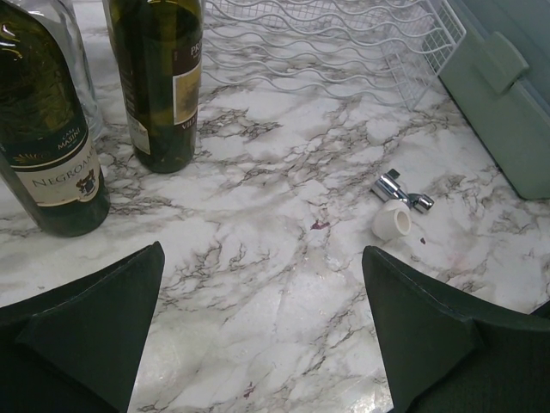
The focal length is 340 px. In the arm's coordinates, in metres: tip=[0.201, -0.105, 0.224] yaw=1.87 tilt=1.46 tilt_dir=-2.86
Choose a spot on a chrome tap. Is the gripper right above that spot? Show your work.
Chrome tap: at (387, 188)
Where the gripper would land: (221, 350)
Offset right in the picture ≈ 0.201 m
Offset up in the picture ≈ 0.210 m
Picture right, in the arm's axes = (cos(yaw), sin(yaw)) = (cos(1.87), sin(1.87)) = (-0.295, 0.956)
Picture up, in the arm's axes = (-sin(yaw), cos(yaw)) = (-0.956, -0.295)
Move = offset right × picture right + offset up × picture up = 0.201 × (-0.295, 0.956) + 0.210 × (-0.956, -0.295) = (-0.260, 0.130) m
Target = tip + move = (0.201, -0.105) + (-0.260, 0.130) = (-0.059, 0.025) m
Distance to move = √((-0.260)² + 0.130²) = 0.291 m
Lined up (within 0.02 m)? 0.291 ≥ 0.02, so no
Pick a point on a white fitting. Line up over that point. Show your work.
White fitting: at (392, 219)
Where the gripper would land: (221, 350)
Offset right in the picture ≈ 0.178 m
Offset up in the picture ≈ 0.140 m
Picture right, in the arm's axes = (cos(yaw), sin(yaw)) = (cos(1.87), sin(1.87)) = (-0.295, 0.956)
Picture up, in the arm's axes = (-sin(yaw), cos(yaw)) = (-0.956, -0.295)
Move = offset right × picture right + offset up × picture up = 0.178 × (-0.295, 0.956) + 0.140 × (-0.956, -0.295) = (-0.186, 0.129) m
Target = tip + move = (0.201, -0.105) + (-0.186, 0.129) = (0.015, 0.024) m
Distance to move = √((-0.186)² + 0.129²) = 0.226 m
Lined up already (within 0.02 m)? 0.226 ≥ 0.02, so no
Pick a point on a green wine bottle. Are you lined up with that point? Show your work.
Green wine bottle: at (157, 33)
Where the gripper would land: (221, 350)
Offset right in the picture ≈ -0.085 m
Offset up in the picture ≈ 0.197 m
Picture right, in the arm's axes = (cos(yaw), sin(yaw)) = (cos(1.87), sin(1.87)) = (-0.295, 0.956)
Picture up, in the arm's axes = (-sin(yaw), cos(yaw)) = (-0.956, -0.295)
Move = offset right × picture right + offset up × picture up = -0.085 × (-0.295, 0.956) + 0.197 × (-0.956, -0.295) = (-0.163, -0.139) m
Target = tip + move = (0.201, -0.105) + (-0.163, -0.139) = (0.038, -0.244) m
Distance to move = √((-0.163)² + (-0.139)²) = 0.214 m
Lined up (within 0.02 m)? 0.214 ≥ 0.02, so no
